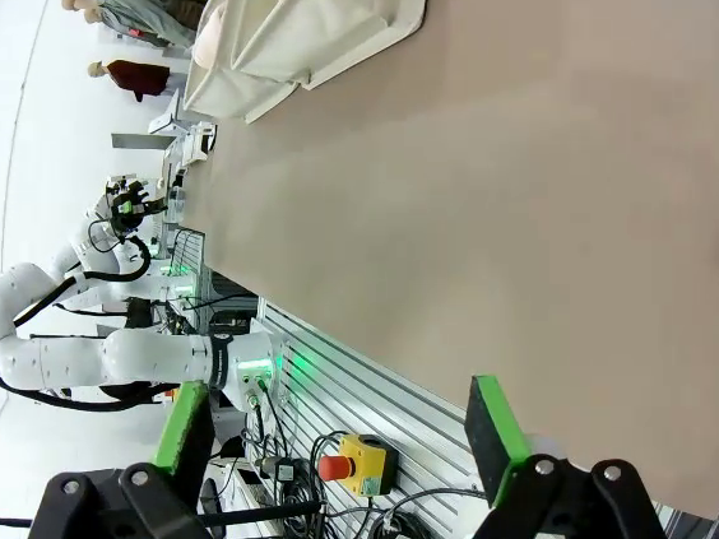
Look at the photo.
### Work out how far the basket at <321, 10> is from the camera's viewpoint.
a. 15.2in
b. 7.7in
a.

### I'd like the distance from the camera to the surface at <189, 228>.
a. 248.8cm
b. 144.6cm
a.

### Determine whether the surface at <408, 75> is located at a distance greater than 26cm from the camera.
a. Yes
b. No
a.

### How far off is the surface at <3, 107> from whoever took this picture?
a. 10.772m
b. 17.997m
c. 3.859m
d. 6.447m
c.

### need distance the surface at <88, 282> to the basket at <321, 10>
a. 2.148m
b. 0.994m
b.

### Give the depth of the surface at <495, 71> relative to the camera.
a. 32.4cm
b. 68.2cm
a.

